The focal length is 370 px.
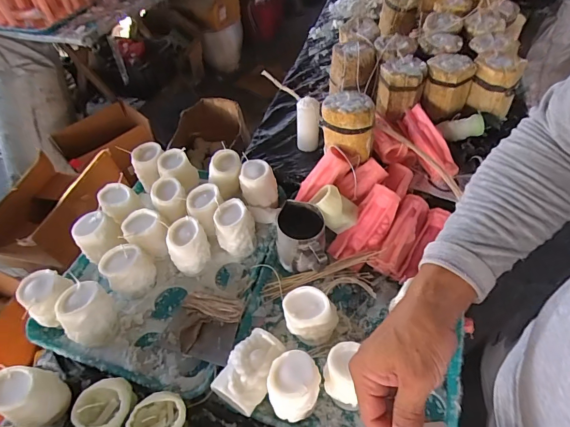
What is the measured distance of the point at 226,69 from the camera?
2.320 meters

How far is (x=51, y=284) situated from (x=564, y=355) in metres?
0.647

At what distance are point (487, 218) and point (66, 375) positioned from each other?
0.643 metres

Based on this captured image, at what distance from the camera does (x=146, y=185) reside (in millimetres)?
776

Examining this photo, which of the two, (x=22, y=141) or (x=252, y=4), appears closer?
(x=22, y=141)

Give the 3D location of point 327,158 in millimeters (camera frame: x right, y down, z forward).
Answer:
(75, -98, 659)

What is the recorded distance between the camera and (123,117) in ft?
5.397

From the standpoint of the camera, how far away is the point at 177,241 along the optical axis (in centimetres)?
62.3

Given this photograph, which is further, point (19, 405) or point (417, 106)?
point (417, 106)

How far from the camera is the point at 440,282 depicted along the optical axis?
333mm

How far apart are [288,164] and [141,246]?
0.334 metres

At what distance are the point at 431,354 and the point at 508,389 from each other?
0.170m

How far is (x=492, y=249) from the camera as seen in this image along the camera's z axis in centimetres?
34.7

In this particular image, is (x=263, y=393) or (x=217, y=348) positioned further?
(x=217, y=348)

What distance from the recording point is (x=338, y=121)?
2.129 feet

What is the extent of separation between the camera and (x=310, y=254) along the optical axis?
0.627 meters

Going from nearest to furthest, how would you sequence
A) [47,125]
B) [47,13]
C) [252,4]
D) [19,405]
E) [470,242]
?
[470,242] → [19,405] → [47,13] → [47,125] → [252,4]

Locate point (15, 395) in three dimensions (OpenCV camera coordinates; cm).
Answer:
(-34.5, 23.4, 47.6)

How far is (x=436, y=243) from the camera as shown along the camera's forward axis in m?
0.358

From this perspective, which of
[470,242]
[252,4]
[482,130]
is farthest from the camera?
[252,4]

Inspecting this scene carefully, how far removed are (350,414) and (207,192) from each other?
17.04 inches

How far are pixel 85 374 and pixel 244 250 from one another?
1.056 ft

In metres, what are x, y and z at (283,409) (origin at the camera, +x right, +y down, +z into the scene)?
(-0.002, 0.258, 0.487)
